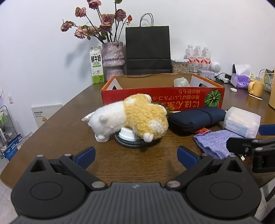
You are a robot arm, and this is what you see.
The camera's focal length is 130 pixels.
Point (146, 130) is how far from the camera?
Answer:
181 millimetres
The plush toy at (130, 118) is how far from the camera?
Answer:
208 millimetres
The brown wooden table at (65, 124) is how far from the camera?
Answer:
308 millimetres
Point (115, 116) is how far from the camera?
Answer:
214 millimetres
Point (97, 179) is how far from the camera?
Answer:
64 millimetres
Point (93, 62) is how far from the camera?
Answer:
703 millimetres
